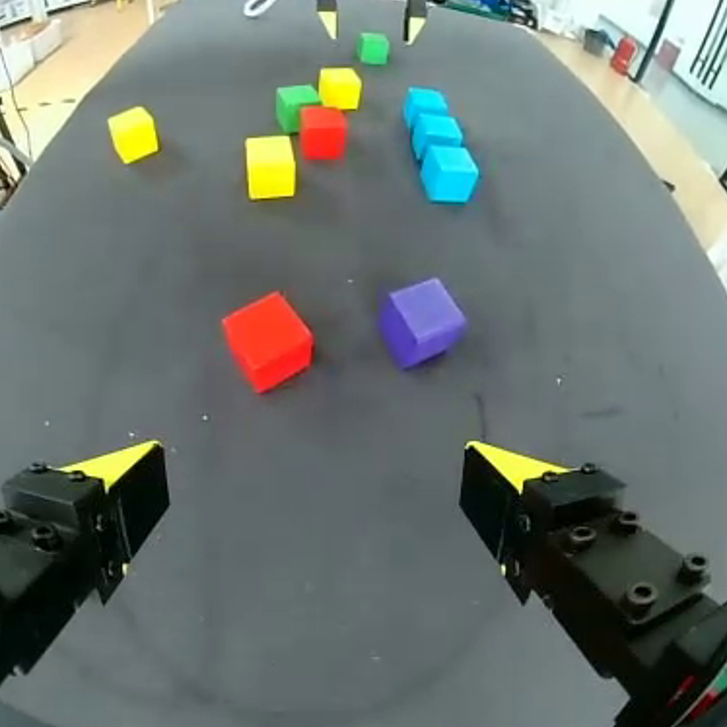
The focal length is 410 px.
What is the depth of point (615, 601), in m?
0.034
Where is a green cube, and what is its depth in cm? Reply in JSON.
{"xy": [292, 96], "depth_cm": 29.6}
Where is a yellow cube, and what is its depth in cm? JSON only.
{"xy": [133, 129], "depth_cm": 26.5}
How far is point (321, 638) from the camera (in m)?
0.131
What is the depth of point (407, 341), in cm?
19.1
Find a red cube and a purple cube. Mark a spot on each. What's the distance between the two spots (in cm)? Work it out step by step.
Red cube: pixel (267, 337), depth ≈ 17.7 cm
Purple cube: pixel (422, 319), depth ≈ 18.7 cm
Difference in the image plane ≈ 7.0 cm
Depth difference = 18.7 - 17.7 = 1.0 cm
Straight-line distance = sqrt(difference in the image plane^2 + depth difference^2) = sqrt(7.0^2 + 1.0^2) = 7.1 cm
